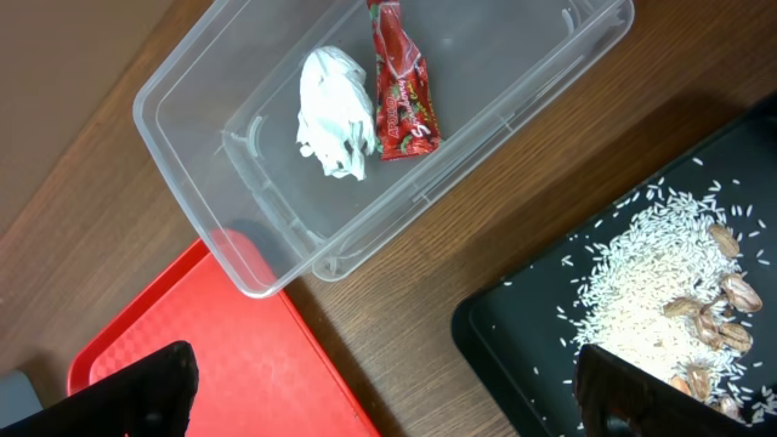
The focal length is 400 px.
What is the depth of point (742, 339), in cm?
25.7
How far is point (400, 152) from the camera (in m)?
0.315
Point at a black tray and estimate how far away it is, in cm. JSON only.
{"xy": [508, 327], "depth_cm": 30.5}
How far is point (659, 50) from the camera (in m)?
0.277
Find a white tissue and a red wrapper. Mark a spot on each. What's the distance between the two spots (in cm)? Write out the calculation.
White tissue: at (335, 113), depth ~ 32.0 cm
Red wrapper: at (408, 131), depth ~ 31.1 cm
Gap in the image plane ~ 6.1 cm
Depth gap = 32.0 - 31.1 = 0.9 cm
Straight-line distance = sqrt(gap in the image plane**2 + depth gap**2) = sqrt(6.1**2 + 0.9**2) = 6.2 cm
